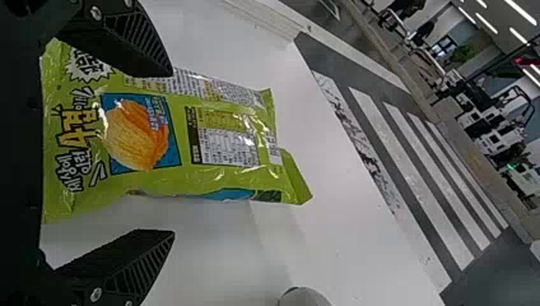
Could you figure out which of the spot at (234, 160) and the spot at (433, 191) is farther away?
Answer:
the spot at (433, 191)
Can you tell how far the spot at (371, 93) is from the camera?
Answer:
153.8 inches
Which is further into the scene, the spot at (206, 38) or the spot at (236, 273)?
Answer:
the spot at (206, 38)
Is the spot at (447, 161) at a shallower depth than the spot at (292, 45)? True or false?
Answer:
false
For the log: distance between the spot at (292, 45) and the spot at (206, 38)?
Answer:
11.9 inches
